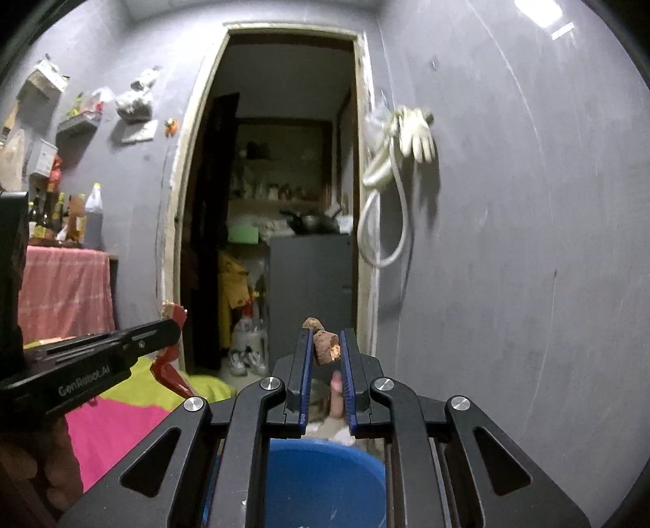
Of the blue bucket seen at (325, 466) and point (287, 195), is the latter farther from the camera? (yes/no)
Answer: Yes
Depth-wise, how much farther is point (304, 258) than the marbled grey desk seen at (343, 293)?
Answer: I'd need a view that shows the marbled grey desk, and this one doesn't.
